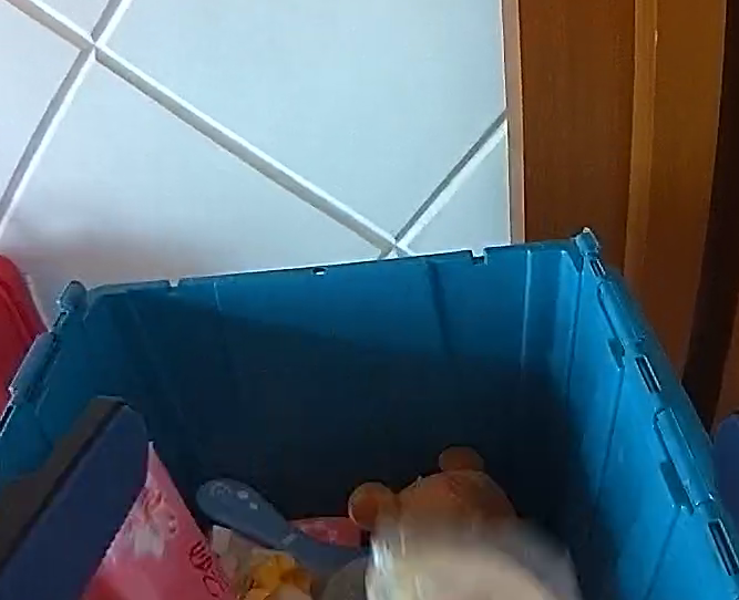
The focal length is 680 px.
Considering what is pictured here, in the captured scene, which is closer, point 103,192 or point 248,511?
point 248,511

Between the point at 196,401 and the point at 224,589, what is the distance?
18.1cm

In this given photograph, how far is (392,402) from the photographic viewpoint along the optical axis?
1.841ft

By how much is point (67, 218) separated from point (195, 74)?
0.798 feet

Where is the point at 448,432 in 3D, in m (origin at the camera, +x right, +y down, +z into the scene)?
(0.066, 0.115, 0.578)

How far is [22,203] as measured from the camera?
0.748m

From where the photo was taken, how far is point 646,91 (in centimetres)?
60.1

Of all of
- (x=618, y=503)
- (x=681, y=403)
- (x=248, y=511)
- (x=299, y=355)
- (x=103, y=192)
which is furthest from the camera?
(x=103, y=192)

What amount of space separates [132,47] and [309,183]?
10.05 inches

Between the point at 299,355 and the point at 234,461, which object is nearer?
the point at 299,355

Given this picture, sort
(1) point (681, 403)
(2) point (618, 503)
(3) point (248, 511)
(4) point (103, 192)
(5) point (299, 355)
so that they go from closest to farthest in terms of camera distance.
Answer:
(1) point (681, 403)
(2) point (618, 503)
(5) point (299, 355)
(3) point (248, 511)
(4) point (103, 192)

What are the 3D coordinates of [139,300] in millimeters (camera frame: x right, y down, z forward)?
(-183, 4, 522)

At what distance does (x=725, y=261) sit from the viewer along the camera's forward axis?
29.16 inches

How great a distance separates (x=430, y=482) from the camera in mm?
515

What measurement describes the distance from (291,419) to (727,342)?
576 millimetres

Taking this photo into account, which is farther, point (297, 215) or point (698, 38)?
point (297, 215)

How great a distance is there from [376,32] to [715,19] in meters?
0.351

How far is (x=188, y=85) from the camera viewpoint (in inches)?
27.39

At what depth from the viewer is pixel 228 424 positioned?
581mm

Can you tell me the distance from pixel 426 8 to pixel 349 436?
442 mm

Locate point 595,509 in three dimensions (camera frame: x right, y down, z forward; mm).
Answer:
(152, 149, 438)

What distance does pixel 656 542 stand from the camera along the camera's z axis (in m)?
0.322

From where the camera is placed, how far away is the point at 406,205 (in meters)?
0.804
